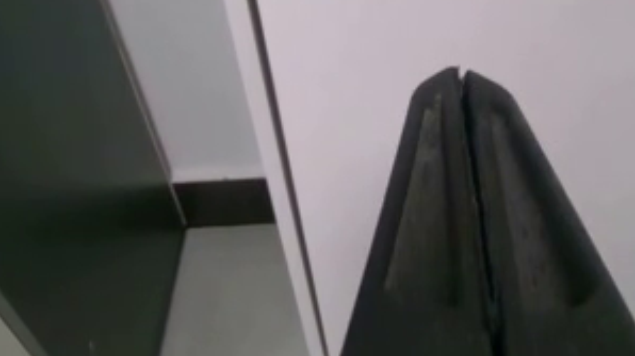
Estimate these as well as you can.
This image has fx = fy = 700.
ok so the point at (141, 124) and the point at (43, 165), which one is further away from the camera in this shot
the point at (141, 124)

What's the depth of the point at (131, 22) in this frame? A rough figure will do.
approximately 67 centimetres

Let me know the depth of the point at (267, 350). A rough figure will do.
approximately 76 centimetres

